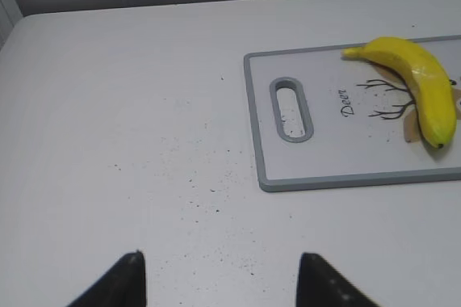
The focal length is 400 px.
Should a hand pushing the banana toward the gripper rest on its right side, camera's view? Yes.
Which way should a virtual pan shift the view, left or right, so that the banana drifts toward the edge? Left.
